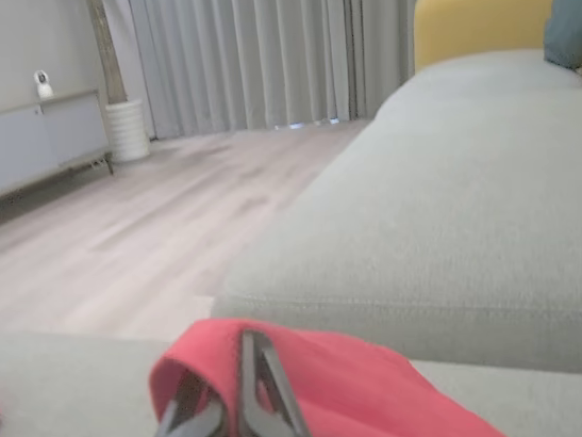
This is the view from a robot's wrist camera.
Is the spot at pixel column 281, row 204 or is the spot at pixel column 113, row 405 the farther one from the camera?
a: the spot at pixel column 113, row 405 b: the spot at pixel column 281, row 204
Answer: b: the spot at pixel column 281, row 204
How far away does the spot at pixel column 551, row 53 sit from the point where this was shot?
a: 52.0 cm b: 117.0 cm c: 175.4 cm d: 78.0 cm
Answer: c: 175.4 cm
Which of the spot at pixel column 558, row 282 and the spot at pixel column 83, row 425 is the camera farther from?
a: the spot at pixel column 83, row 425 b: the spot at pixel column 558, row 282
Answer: b: the spot at pixel column 558, row 282
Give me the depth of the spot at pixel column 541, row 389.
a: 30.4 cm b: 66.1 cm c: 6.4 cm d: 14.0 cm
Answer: a: 30.4 cm
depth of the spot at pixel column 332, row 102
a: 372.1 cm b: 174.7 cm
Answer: a: 372.1 cm
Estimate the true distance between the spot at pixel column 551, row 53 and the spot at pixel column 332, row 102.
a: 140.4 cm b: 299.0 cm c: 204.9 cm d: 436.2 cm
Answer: c: 204.9 cm
